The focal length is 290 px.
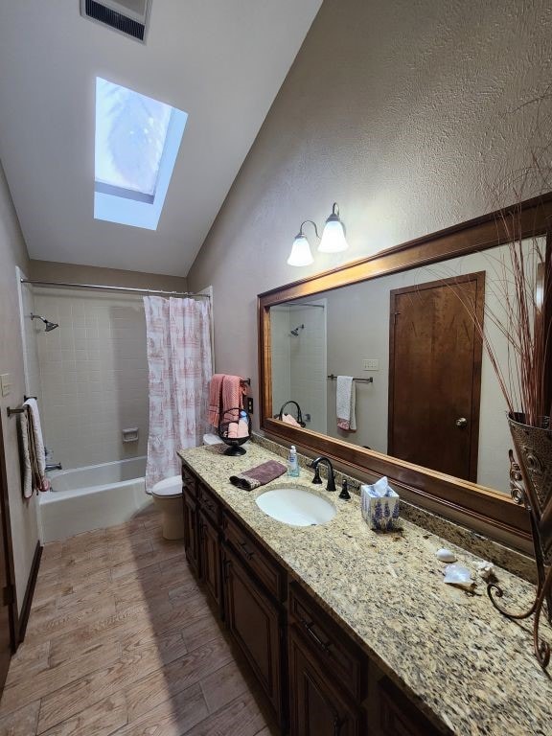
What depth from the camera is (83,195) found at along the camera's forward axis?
221cm

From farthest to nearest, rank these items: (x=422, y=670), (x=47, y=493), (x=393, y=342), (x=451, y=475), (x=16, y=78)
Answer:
(x=47, y=493), (x=16, y=78), (x=393, y=342), (x=451, y=475), (x=422, y=670)

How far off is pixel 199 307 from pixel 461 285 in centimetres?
231

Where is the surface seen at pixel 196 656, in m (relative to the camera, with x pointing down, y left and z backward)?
(1.39, 0.38, -1.42)

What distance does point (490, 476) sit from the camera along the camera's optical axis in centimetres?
92

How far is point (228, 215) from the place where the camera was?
2.40 metres

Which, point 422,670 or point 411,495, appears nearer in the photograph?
point 422,670

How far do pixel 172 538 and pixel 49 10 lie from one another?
10.2ft

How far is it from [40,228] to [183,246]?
1127 millimetres

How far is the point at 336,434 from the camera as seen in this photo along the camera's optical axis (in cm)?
150

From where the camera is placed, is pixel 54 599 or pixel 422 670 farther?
pixel 54 599

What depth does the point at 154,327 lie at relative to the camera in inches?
104

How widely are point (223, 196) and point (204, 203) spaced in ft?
0.57

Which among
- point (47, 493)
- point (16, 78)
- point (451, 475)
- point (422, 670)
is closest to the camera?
point (422, 670)

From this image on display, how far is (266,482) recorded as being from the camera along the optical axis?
1463mm

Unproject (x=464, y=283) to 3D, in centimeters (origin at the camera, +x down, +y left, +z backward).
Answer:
(-28, -62, -96)

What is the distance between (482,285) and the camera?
92 cm

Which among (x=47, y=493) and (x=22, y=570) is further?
(x=47, y=493)

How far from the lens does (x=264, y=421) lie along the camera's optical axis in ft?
6.81

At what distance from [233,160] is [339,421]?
6.55 feet

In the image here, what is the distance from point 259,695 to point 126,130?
3.33 m

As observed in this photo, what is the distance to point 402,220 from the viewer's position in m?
1.11

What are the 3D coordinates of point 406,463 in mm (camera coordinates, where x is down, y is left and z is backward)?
(372, -510, -1147)
